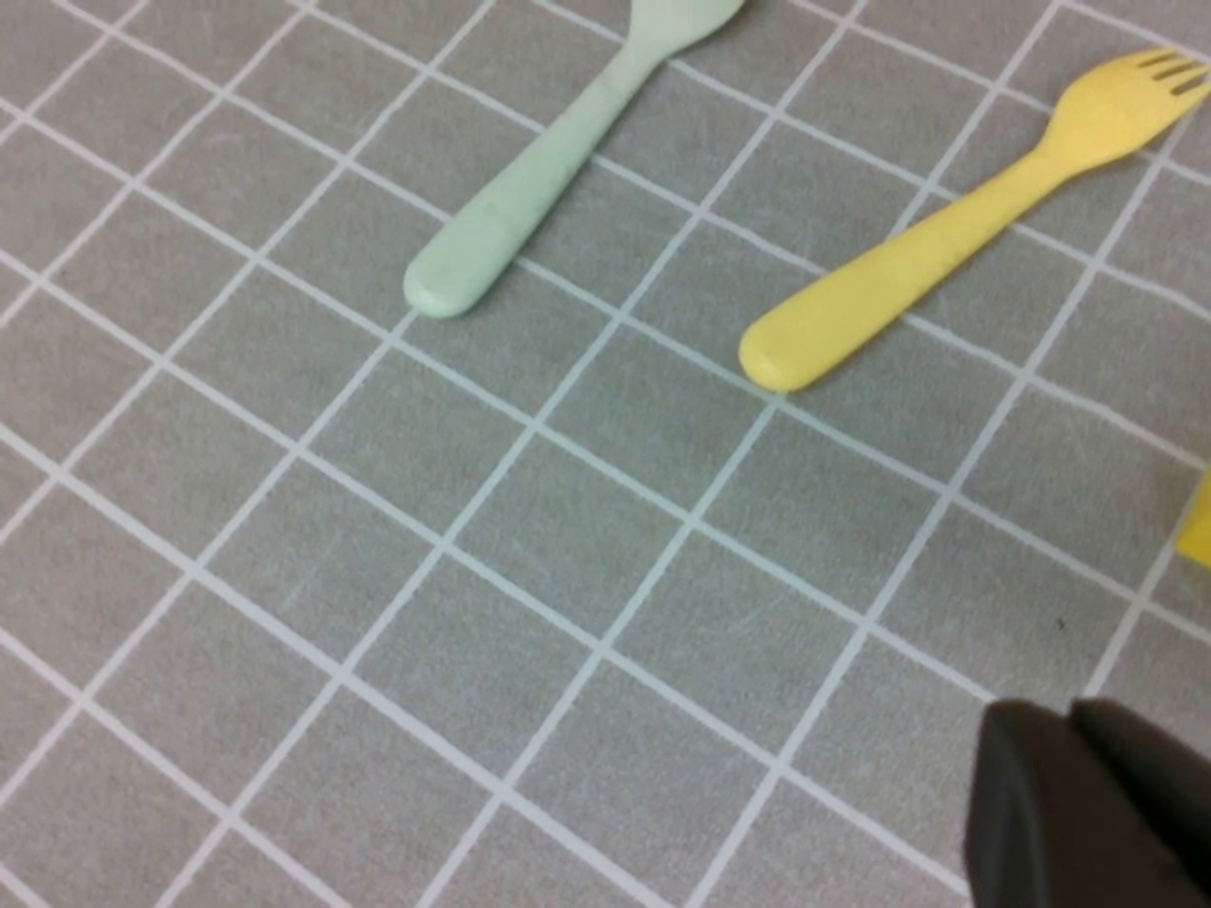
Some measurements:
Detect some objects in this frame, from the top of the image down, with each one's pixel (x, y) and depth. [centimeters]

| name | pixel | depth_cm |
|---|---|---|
| yellow object | [1111, 112] | 29.9 |
| light green spoon | [460, 263] | 29.7 |
| yellow object | [1194, 538] | 25.5 |

